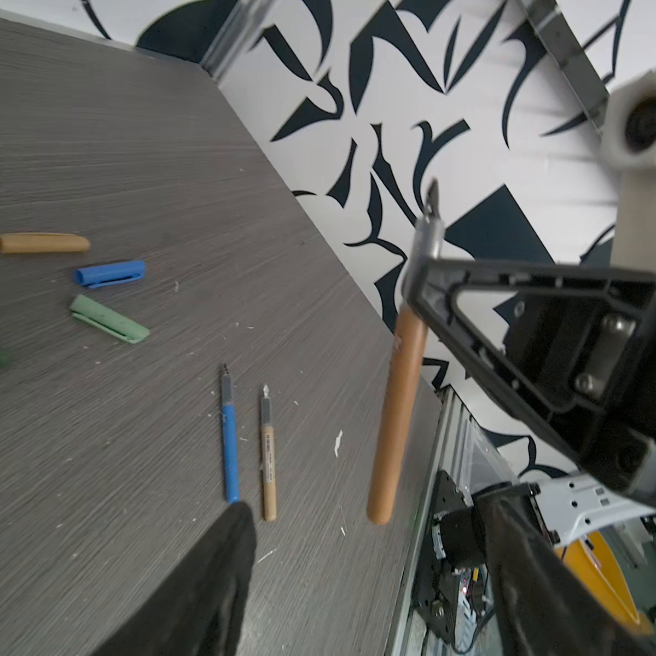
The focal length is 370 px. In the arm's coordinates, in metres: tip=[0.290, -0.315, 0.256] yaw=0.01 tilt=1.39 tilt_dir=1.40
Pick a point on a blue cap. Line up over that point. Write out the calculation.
Blue cap: pixel (120, 272)
Spot straight below the gripper: (54, 655)
Offset right in the picture ≈ -0.086 m (measured in the arm's xy plane; from this camera angle, the point appears right of the landing spot)
Offset up in the picture ≈ 0.235 m
Picture right, in the arm's axes = (cos(yaw), sin(yaw)) = (cos(0.01), sin(0.01)) = (1.000, 0.010)
Picture up, in the arm's axes = (-sin(yaw), cos(yaw)) = (-0.010, 1.000)
Move = offset right · picture right + offset up · picture up = -0.086 · (1.000, 0.010) + 0.235 · (-0.010, 1.000) = (-0.088, 0.234) m
Target = tip + move = (0.290, -0.315) + (-0.088, 0.234) = (0.202, -0.081) m
Distance to move = √((-0.088)² + 0.234²) = 0.250 m
Lined up before moving (within 0.02 m)? 0.250 ≥ 0.02, so no
